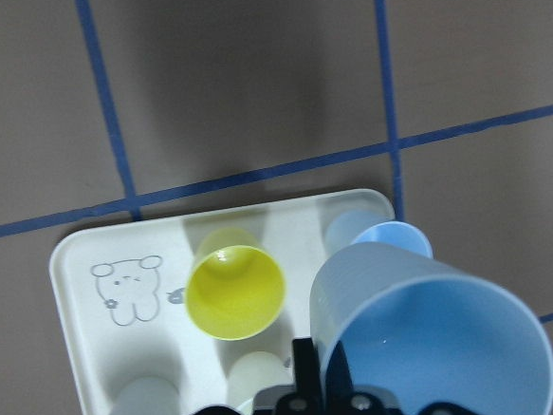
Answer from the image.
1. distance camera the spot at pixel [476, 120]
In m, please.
~0.427 m
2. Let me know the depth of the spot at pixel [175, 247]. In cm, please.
~39.2 cm
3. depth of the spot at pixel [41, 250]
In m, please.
~0.372 m
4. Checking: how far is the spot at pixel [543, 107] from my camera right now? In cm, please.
~43.8 cm
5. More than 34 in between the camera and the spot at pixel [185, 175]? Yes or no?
no
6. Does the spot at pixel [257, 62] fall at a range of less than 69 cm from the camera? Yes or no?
yes
